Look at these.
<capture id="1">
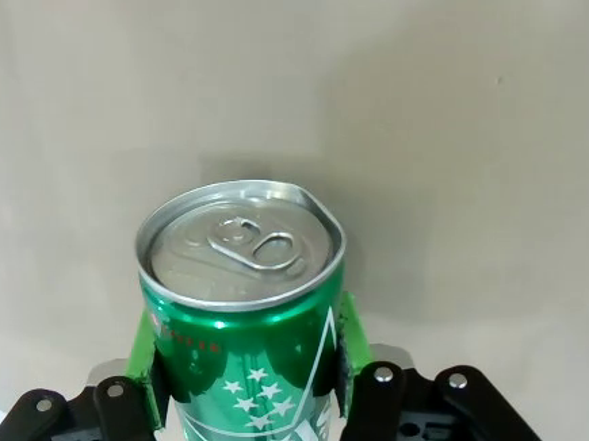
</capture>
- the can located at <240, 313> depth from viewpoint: 106 millimeters.
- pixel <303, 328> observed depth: 112 millimeters.
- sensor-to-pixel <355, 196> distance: 141 millimeters.
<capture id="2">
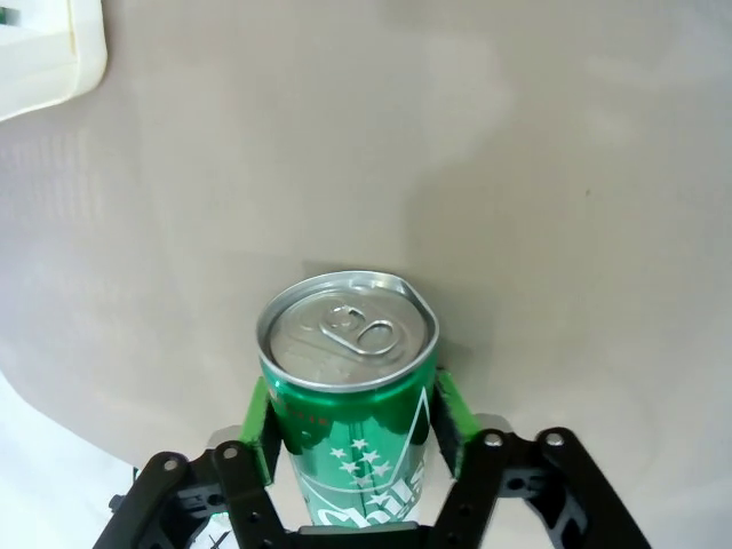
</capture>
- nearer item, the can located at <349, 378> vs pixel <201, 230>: The can located at <349, 378>.
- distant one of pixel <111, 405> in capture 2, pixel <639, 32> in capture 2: Pixel <111, 405> in capture 2.
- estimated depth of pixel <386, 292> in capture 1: 161 millimeters.
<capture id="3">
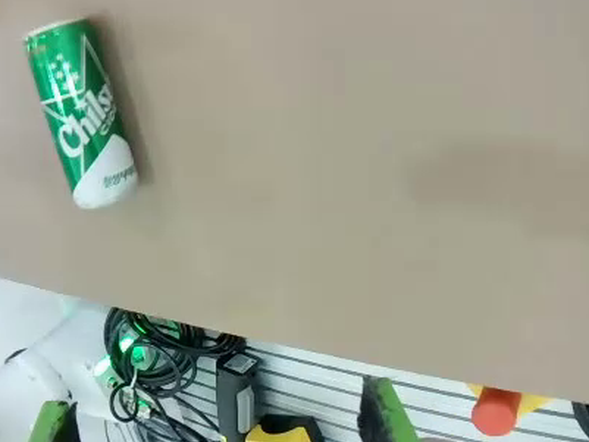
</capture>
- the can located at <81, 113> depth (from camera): 340 millimeters.
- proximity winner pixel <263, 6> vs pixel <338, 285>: Pixel <263, 6>.
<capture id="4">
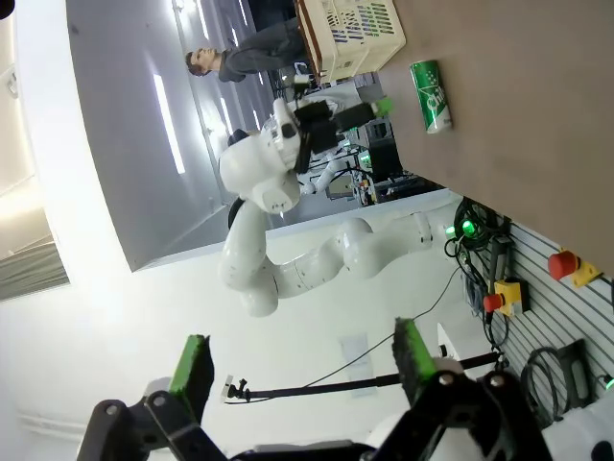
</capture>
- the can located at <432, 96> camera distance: 554 millimeters.
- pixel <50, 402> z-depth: 2474 millimeters.
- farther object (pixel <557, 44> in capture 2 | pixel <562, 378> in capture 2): Pixel <562, 378> in capture 2.
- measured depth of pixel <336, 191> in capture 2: 122 millimeters.
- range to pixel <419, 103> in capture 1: 121 millimeters.
